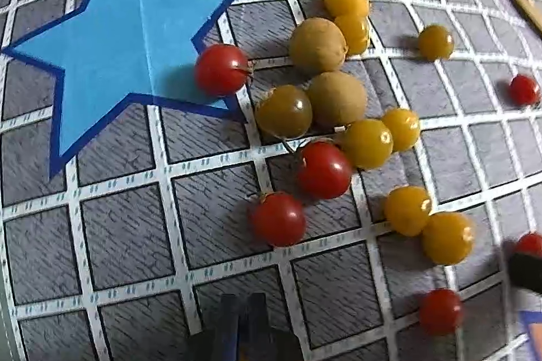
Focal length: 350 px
Keeping the small yellow tomato near column 406, row 207 where it is, which way must the red cherry tomato near column 279, row 219 be moved to reach it, right or left?
right
Do you think the red cherry tomato near column 279, row 219 is narrow enough for the gripper fingers if they open to 40 mm? True or false?
true
